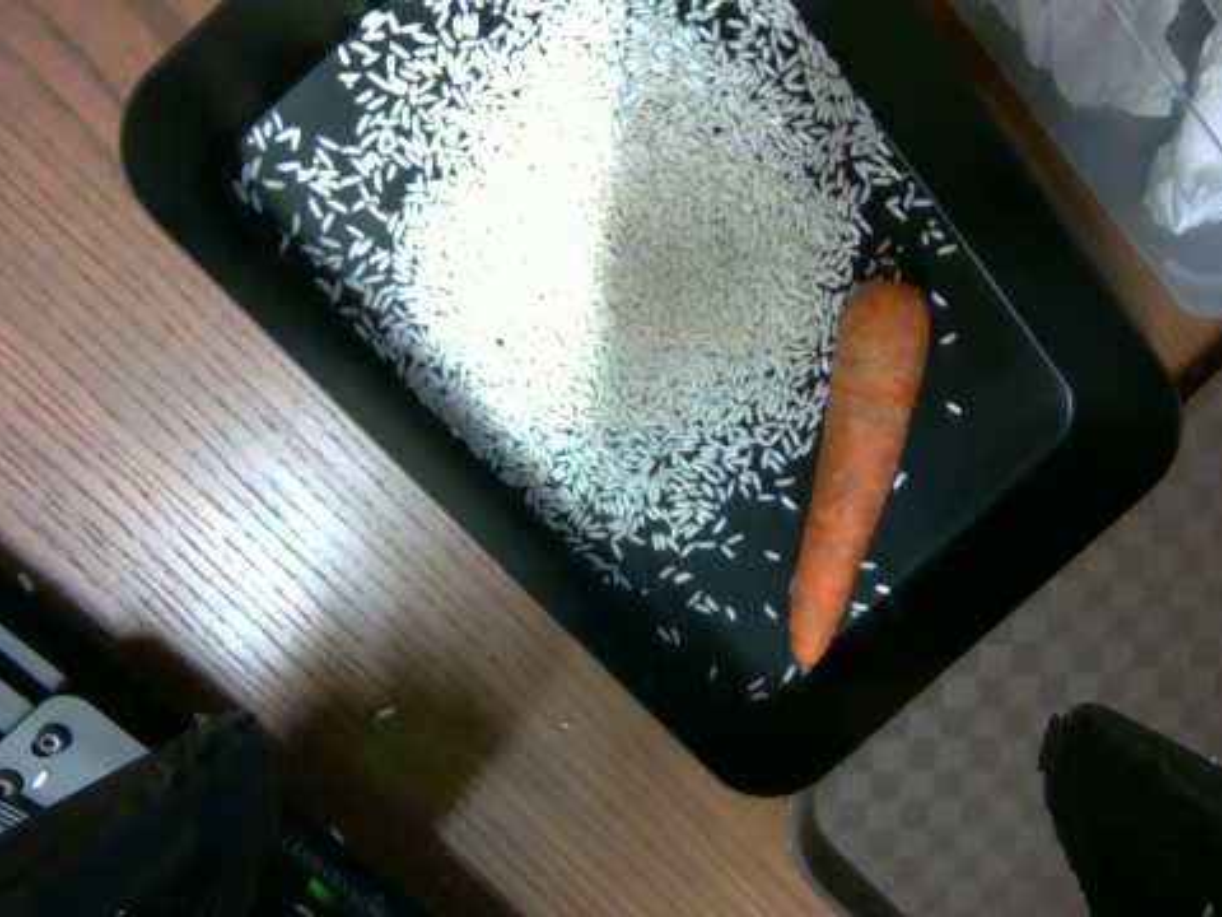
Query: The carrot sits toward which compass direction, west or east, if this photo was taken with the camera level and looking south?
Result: West.
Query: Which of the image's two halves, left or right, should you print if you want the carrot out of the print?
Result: Left.
